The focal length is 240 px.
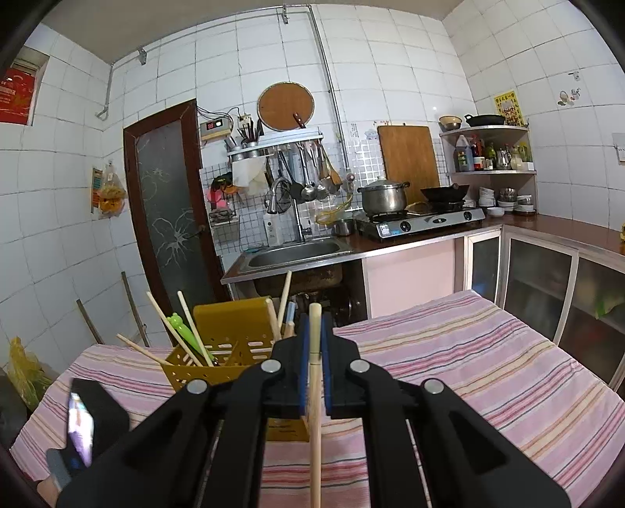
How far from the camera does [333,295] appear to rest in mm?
1352

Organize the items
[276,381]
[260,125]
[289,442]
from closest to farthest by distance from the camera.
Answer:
[276,381] → [289,442] → [260,125]

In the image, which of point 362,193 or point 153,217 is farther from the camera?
point 153,217

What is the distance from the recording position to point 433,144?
1511mm

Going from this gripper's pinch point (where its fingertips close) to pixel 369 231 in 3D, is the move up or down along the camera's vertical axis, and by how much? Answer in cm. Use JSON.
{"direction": "up", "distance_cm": 17.0}

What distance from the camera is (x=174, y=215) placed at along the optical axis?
145.3 centimetres

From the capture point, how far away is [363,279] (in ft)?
3.48

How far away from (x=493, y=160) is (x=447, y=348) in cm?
169.0

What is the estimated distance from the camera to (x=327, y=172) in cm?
142.0

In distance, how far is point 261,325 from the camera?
0.910 ft

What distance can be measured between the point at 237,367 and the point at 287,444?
0.417 ft

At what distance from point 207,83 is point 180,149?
0.52 meters

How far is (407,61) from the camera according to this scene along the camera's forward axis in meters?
1.34

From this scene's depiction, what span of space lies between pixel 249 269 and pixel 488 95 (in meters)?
2.26

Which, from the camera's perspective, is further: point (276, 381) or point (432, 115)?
point (432, 115)

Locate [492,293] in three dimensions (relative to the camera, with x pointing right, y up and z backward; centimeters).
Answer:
(112.2, -22.9, -119.5)

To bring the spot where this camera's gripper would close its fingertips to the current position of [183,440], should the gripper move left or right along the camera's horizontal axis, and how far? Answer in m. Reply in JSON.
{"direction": "left", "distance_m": 0.034}

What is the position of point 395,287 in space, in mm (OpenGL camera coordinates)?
(401, -149, -1120)

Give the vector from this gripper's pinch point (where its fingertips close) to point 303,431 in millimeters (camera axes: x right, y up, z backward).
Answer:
(-13, -164, -94)

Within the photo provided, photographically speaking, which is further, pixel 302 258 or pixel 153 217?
pixel 153 217

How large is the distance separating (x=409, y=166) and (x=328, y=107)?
2.256 ft

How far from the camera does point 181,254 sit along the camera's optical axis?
59.92 inches

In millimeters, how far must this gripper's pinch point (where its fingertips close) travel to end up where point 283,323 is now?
166

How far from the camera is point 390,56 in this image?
1321mm

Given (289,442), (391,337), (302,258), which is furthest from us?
(302,258)

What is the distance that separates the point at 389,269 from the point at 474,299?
0.66 m

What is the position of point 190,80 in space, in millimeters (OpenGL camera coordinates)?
(-886, 1267, -1215)
